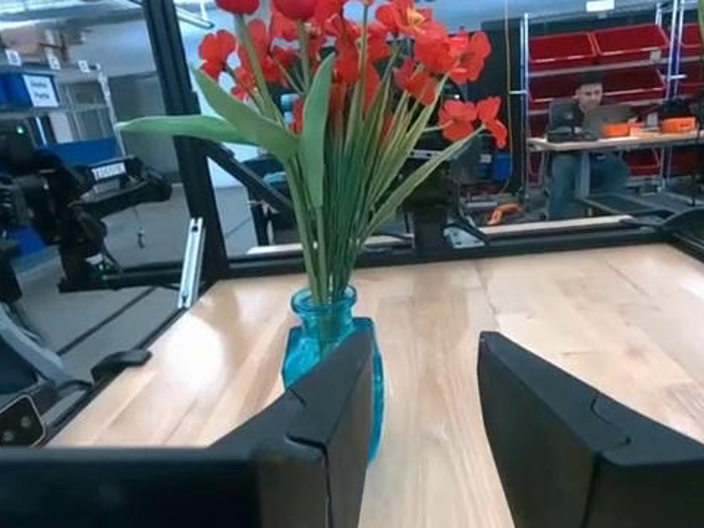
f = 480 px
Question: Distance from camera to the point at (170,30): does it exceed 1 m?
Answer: nope

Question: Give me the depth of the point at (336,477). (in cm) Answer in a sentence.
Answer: In camera coordinates, the point at (336,477) has a depth of 6.4 cm.

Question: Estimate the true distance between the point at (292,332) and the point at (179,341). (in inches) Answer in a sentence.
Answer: The point at (292,332) and the point at (179,341) are 11.6 in apart.

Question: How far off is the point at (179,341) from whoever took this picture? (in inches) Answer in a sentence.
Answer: From the viewpoint of this photo, the point at (179,341) is 23.2 in away.

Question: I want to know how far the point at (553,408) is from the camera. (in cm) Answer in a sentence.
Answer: Along the camera's viewing axis, the point at (553,408) is 6.8 cm out.

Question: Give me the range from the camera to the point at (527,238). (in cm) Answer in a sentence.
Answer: Seen from the camera, the point at (527,238) lies at a depth of 76.6 cm.

